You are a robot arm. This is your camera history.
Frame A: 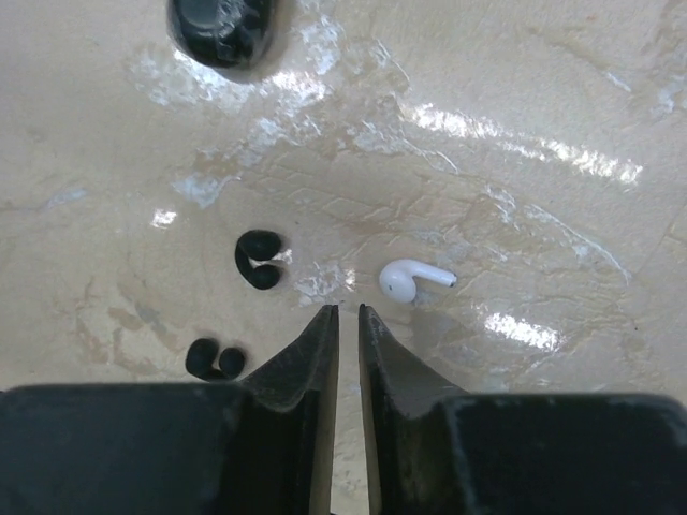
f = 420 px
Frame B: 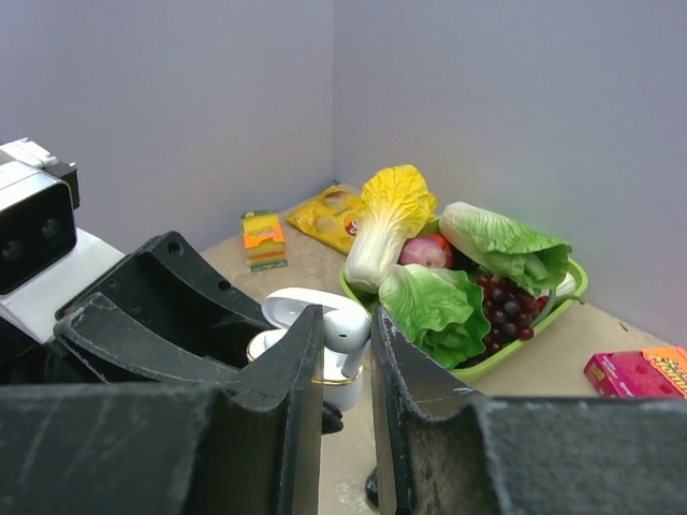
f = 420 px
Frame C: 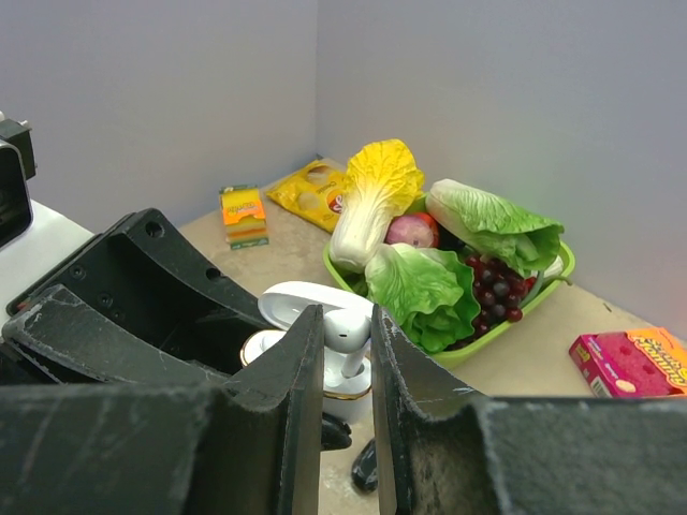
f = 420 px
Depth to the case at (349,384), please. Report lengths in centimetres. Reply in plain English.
In this image, the depth of the case at (349,384) is roughly 16.4 cm.

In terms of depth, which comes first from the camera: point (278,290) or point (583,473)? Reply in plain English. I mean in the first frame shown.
The nearer to the camera, of point (278,290) and point (583,473), is point (583,473).

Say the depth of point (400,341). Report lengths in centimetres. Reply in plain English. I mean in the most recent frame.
The distance from the camera to point (400,341) comes out to 10.4 cm.

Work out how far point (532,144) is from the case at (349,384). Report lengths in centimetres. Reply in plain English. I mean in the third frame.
Measured point to point, point (532,144) and the case at (349,384) are 62.1 cm apart.

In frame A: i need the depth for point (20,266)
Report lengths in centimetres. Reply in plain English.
Point (20,266) has a depth from the camera of 21.4 cm.

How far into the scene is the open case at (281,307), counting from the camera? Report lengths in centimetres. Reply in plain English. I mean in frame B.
The open case at (281,307) has a depth from the camera of 19.5 cm.

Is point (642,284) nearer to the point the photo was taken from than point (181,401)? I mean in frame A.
No.

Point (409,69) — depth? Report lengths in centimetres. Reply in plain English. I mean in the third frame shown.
Measured from the camera, point (409,69) is 74.8 cm away.

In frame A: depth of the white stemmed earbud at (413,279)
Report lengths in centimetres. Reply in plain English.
The white stemmed earbud at (413,279) appears at a camera distance of 18.4 cm.

